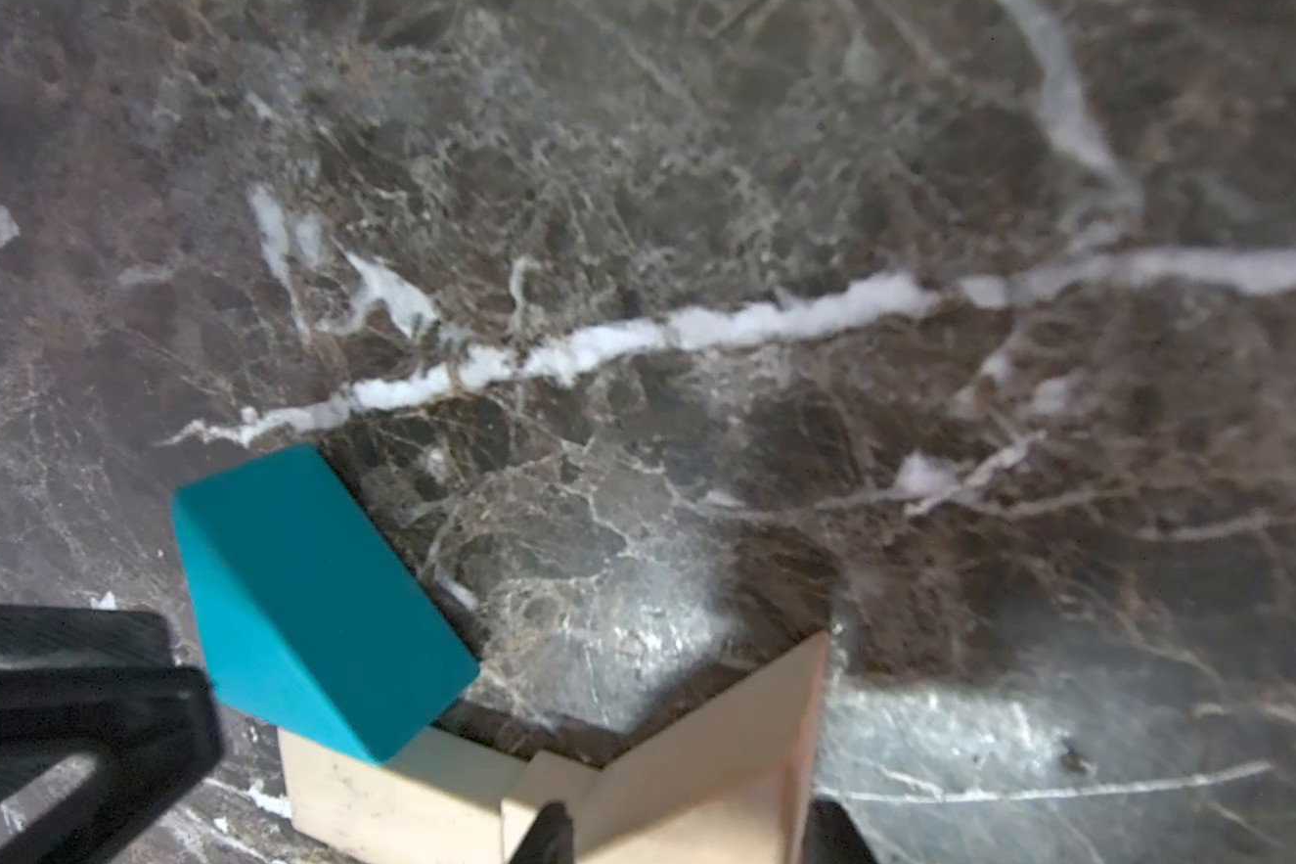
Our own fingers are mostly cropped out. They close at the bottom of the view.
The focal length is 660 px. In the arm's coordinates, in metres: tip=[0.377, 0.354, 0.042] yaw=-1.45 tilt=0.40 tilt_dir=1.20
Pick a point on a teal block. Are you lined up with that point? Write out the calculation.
Teal block: pixel (335, 655)
Going straight down, the gripper lands at: (692, 835)
Offset right in the picture ≈ -0.069 m
Offset up in the picture ≈ 0.011 m
Picture right, in the arm's axes = (cos(yaw), sin(yaw)) = (cos(-1.45), sin(-1.45)) = (0.121, -0.993)
Picture up, in the arm's axes = (-sin(yaw), cos(yaw)) = (0.993, 0.121)
Move = offset right * picture right + offset up * picture up = -0.069 * (0.121, -0.993) + 0.011 * (0.993, 0.121) = (0.003, 0.070) m
Target = tip + move = (0.377, 0.354) + (0.003, 0.070) = (0.380, 0.424) m
Distance to move = sqrt(0.003^2 + 0.070^2) = 0.070 m
Lined up (within 0.02 m)? 0.070 >= 0.02, so no
